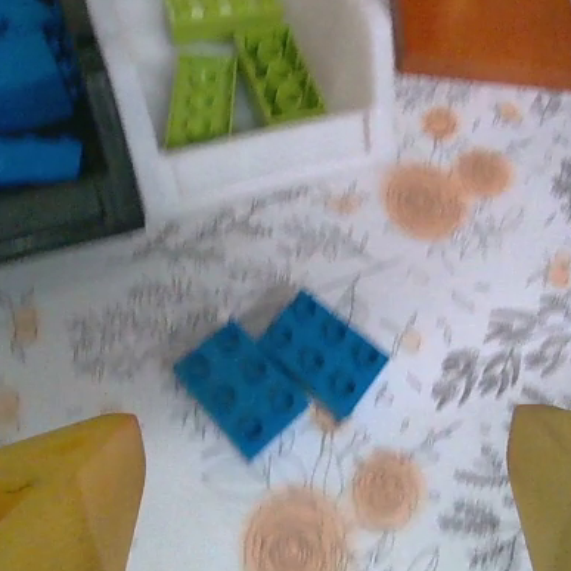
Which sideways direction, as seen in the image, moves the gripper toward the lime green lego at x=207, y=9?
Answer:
Left.
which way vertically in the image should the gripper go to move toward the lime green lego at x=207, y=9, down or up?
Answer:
Up.
